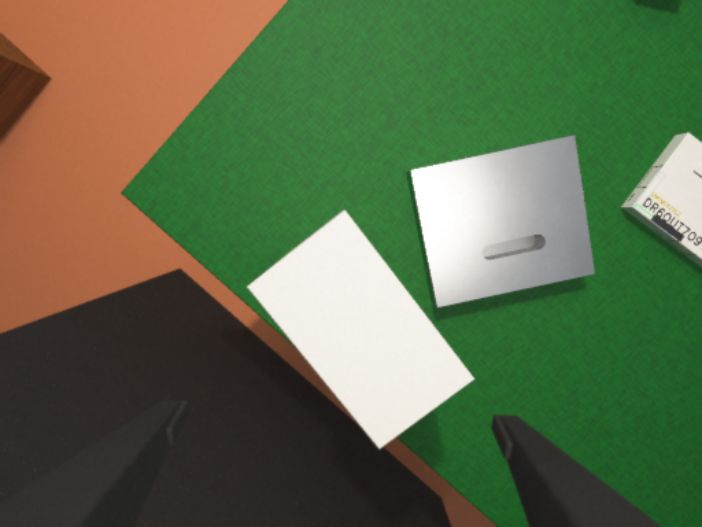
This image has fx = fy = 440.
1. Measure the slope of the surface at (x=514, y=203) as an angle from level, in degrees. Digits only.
0
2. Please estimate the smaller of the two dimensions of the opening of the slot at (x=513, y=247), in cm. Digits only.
1.7
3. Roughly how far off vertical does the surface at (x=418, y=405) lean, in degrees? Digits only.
90
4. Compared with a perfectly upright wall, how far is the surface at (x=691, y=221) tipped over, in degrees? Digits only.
90
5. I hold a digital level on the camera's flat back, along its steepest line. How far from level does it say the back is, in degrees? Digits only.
7
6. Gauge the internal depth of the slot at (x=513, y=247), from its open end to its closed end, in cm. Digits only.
2.6
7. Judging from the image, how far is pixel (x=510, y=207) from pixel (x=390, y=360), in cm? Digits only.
27.3
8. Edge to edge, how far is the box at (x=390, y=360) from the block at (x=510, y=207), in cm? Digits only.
1.9
